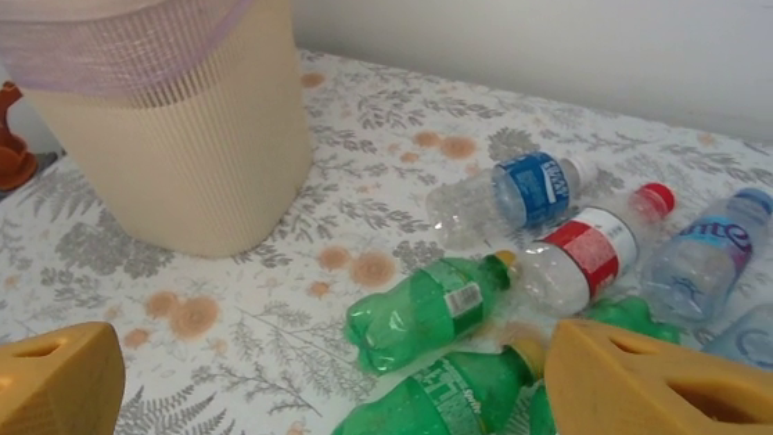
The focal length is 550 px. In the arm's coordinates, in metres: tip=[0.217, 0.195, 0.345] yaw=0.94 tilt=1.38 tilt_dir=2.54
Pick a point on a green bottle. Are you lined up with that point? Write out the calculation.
Green bottle: at (441, 414)
Where the gripper would land, going straight down: below the image
Gap right in the image: about 0.024 m
Gap up in the image: about 0.118 m
Image right, in the arm's axes = (cos(yaw), sin(yaw)) = (cos(0.94), sin(0.94)) = (0.590, 0.808)
Image up, in the arm's axes = (-sin(yaw), cos(yaw)) = (-0.808, 0.590)
Move = gap right * image right + gap up * image up = 0.024 * (0.590, 0.808) + 0.118 * (-0.808, 0.590) = (-0.081, 0.089) m
New position = tip + move = (0.217, 0.195) + (-0.081, 0.089) = (0.136, 0.284) m
Distance to move = sqrt((-0.081)^2 + 0.089^2) = 0.120 m
Lined up (within 0.02 m)? 0.120 >= 0.02, so no
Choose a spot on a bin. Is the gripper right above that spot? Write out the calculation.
Bin: at (164, 137)
Where the gripper would land, going straight down: below the image
Gap right in the image: about -0.166 m
Gap up in the image: about 0.309 m
Image right, in the arm's axes = (cos(yaw), sin(yaw)) = (cos(0.94), sin(0.94)) = (0.590, 0.808)
Image up, in the arm's axes = (-sin(yaw), cos(yaw)) = (-0.808, 0.590)
Move = gap right * image right + gap up * image up = -0.166 * (0.590, 0.808) + 0.309 * (-0.808, 0.590) = (-0.348, 0.048) m
New position = tip + move = (0.217, 0.195) + (-0.348, 0.048) = (-0.131, 0.243) m
Distance to move = sqrt((-0.348)^2 + 0.048^2) = 0.351 m
Lined up (within 0.02 m)? 0.351 >= 0.02, so no
